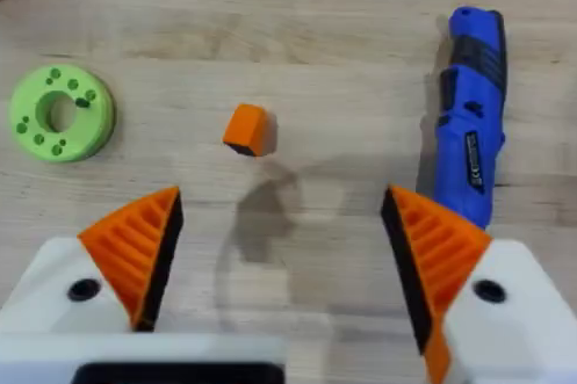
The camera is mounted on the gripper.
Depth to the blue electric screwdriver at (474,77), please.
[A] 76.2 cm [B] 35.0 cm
[B] 35.0 cm

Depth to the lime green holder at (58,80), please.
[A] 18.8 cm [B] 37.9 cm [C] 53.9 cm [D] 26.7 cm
[B] 37.9 cm

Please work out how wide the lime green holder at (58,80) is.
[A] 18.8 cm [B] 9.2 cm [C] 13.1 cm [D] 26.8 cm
[B] 9.2 cm

